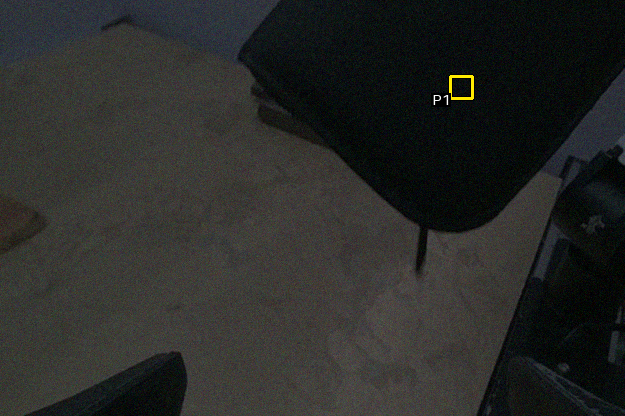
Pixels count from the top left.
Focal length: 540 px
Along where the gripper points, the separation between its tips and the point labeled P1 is 57 mm.
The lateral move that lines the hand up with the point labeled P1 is 33 mm right.
